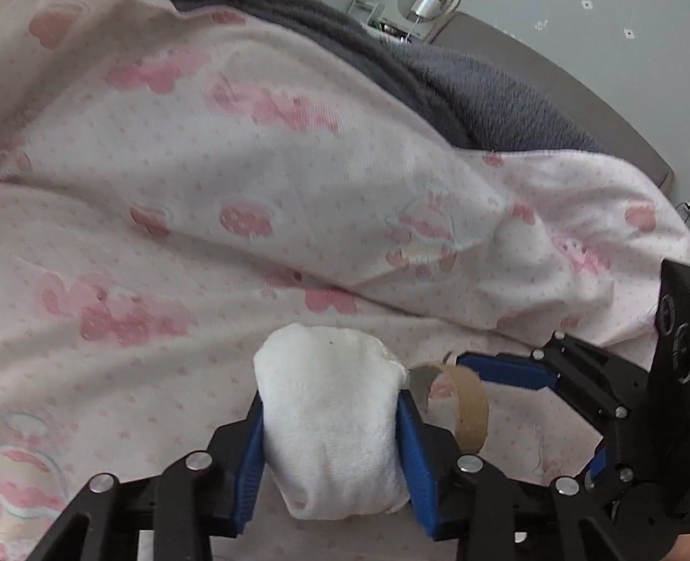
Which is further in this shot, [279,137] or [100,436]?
[279,137]

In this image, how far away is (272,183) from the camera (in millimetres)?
175

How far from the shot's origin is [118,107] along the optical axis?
0.480 feet

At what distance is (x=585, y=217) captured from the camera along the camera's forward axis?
24.2cm

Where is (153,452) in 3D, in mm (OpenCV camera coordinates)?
(-67, 59, 94)

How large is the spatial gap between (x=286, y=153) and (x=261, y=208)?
3.3cm

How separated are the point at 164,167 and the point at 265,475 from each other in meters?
0.155

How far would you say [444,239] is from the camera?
207 mm

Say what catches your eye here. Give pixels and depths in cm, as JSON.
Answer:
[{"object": "pink-patterned bedsheet", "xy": [168, 253], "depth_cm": 17.4}, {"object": "grey fleece blanket", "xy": [474, 86], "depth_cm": 27.5}]

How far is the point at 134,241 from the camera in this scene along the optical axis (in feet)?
0.550

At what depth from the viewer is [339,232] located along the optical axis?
191mm

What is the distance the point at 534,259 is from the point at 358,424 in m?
0.207

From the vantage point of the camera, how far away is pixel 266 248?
186mm

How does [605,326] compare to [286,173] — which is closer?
[286,173]

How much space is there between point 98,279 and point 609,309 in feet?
1.220

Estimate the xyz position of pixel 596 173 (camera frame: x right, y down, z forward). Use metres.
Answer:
(0.206, -0.093, 0.216)

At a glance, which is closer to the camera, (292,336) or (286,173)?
(292,336)

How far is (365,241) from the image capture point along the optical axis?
0.647ft
